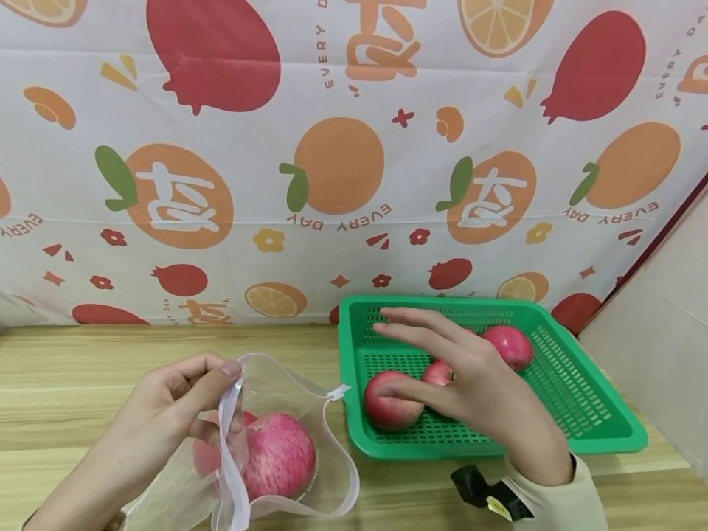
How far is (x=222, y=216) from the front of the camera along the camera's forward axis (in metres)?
0.437

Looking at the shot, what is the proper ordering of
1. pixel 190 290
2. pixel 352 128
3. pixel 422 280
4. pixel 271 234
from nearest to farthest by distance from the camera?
1. pixel 352 128
2. pixel 271 234
3. pixel 190 290
4. pixel 422 280

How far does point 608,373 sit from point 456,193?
477mm

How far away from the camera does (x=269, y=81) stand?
0.337 metres

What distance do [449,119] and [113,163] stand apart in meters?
0.378

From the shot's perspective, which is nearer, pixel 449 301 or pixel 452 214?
pixel 452 214

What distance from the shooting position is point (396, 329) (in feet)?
0.952

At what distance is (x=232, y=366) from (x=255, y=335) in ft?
1.082

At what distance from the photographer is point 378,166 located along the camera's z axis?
42.1 cm

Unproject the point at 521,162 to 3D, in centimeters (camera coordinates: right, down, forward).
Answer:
(22.1, -15.1, 46.3)

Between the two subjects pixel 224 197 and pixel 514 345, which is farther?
pixel 514 345

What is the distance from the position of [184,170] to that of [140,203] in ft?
0.243

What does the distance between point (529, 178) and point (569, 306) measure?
0.343 m

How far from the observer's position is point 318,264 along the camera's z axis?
0.518m

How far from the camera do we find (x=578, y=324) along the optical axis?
69.5cm

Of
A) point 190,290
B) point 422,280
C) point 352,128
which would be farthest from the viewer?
point 422,280

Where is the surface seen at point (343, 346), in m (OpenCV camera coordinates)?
(-0.014, 0.119, 0.461)

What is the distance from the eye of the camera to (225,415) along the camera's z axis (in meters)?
0.262

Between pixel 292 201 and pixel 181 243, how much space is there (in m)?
0.165

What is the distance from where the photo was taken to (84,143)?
35.8 cm

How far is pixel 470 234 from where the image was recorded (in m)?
0.530

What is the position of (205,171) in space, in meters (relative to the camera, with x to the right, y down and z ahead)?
(-0.171, -0.120, 0.397)
